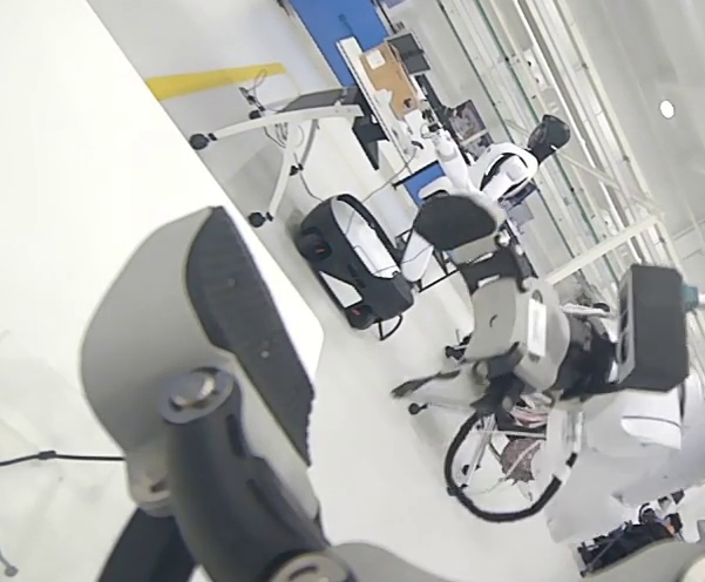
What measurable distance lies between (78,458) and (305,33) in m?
6.384

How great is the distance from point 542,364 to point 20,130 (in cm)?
45.7

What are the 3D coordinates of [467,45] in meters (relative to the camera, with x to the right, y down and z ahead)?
(1.215, -2.760, 5.990)

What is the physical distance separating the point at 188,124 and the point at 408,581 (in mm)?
2859

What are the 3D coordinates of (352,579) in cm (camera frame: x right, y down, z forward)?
(0.0, 3.2, 6.7)

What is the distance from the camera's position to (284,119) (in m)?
2.688

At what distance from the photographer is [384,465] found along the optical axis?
2633mm

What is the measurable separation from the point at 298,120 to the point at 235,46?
1.667m

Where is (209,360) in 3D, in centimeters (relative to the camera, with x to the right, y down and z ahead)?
(-2.0, 1.0, 9.2)

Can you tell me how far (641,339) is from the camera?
0.267 meters

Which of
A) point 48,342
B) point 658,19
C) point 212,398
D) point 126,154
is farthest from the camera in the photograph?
point 658,19

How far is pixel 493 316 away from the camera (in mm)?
346

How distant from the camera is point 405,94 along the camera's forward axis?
273.4 cm

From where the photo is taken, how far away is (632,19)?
5183mm

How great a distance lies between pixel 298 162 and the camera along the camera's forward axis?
3.425 metres

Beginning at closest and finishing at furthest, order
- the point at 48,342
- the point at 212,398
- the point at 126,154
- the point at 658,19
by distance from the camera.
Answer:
the point at 212,398 < the point at 48,342 < the point at 126,154 < the point at 658,19

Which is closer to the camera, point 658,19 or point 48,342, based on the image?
point 48,342

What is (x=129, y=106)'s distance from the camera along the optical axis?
714mm

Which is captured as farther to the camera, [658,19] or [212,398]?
[658,19]

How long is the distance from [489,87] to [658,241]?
2.681m

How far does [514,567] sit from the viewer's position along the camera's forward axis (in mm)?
3285

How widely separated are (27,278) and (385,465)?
2370 millimetres
